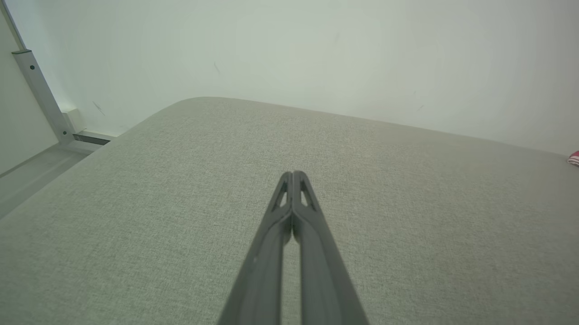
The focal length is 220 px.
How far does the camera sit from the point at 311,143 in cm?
34.4

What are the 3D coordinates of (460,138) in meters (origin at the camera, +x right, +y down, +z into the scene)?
(0.346, -0.068, 0.439)

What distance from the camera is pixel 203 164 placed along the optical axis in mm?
287

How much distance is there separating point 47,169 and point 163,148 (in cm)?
77.4

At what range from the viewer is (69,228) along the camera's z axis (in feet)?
0.678

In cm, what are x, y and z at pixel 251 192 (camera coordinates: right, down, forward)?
(-4.4, 2.3, 25.4)

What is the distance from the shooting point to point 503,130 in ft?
2.020

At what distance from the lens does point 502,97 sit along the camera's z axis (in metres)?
0.569

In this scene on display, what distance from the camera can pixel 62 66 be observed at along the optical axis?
2.310 ft

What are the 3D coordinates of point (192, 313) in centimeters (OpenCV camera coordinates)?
(-7.3, 10.7, 16.3)

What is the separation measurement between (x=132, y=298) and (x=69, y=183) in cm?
19.0

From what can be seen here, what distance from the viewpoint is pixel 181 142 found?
327mm

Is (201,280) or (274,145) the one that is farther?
(274,145)

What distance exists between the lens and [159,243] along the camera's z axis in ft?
0.658

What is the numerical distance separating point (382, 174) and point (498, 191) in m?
0.167

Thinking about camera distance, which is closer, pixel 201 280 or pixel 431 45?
pixel 201 280

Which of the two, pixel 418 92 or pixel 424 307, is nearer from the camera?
pixel 424 307

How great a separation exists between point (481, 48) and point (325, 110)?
40.6cm

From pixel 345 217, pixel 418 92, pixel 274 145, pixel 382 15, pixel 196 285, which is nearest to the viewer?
pixel 196 285

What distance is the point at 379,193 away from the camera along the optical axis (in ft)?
0.883

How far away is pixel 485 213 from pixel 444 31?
1.574ft

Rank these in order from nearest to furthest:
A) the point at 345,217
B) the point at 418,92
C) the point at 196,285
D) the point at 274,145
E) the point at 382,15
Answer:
the point at 196,285, the point at 345,217, the point at 274,145, the point at 382,15, the point at 418,92

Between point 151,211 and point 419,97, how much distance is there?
67.3 cm
